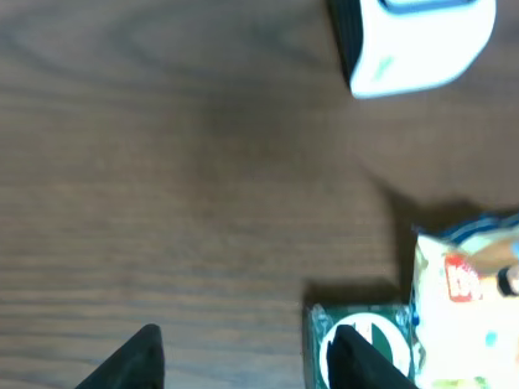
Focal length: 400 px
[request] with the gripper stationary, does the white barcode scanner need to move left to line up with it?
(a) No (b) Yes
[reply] b
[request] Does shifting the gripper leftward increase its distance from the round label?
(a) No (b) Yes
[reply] b
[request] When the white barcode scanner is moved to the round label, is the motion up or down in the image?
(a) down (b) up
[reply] a
